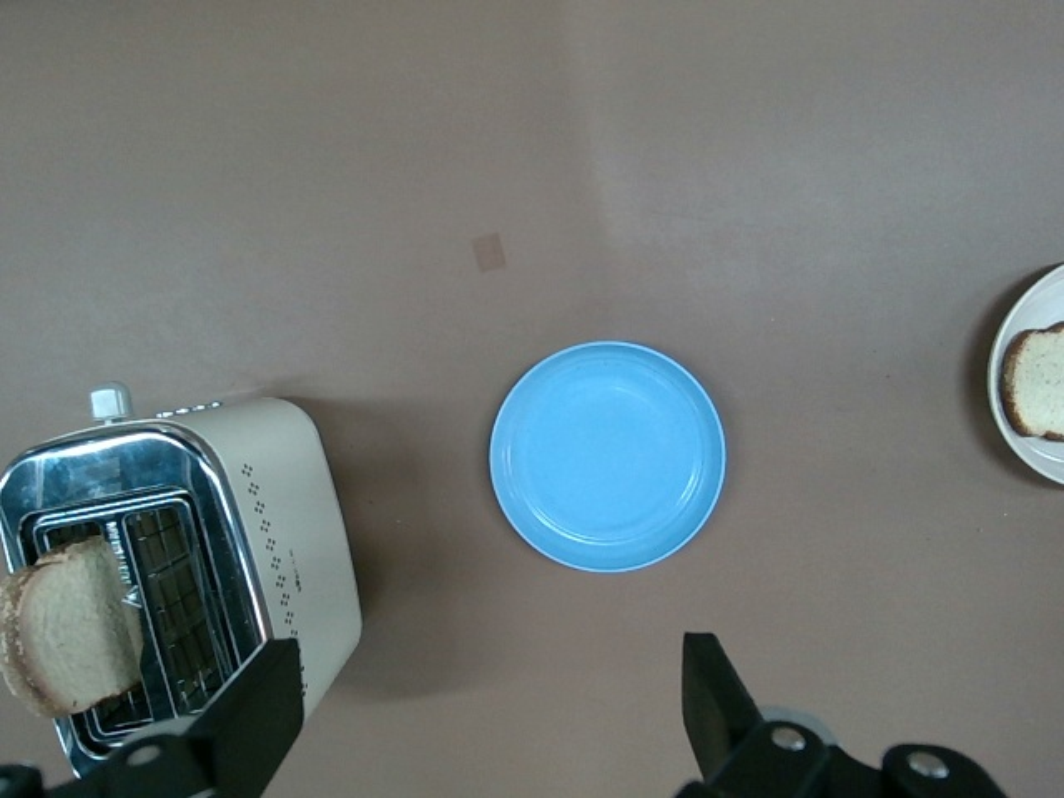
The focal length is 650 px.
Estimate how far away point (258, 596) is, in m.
0.408
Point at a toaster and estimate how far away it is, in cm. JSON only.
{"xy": [211, 502], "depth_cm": 39.5}
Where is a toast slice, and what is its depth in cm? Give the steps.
Pixel: (72, 640)
Endpoints: (37, 562), (94, 704)
Size in pixels = √((94 − 37)² + (704 − 562)²) = 153 px
Physical size ≈ 9.4 cm
Depth = focal length × physical size / size in pixels = 650 × 9.4 / 153 = 39.9 cm
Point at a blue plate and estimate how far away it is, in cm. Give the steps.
Pixel: (607, 436)
Endpoints: (491, 456), (725, 456)
Size in pixels = 725 − 491 = 234 px
Physical size ≈ 19.8 cm
Depth = focal length × physical size / size in pixels = 650 × 19.8 / 234 = 55.0 cm
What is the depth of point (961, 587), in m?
0.569
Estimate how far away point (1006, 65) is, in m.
0.522
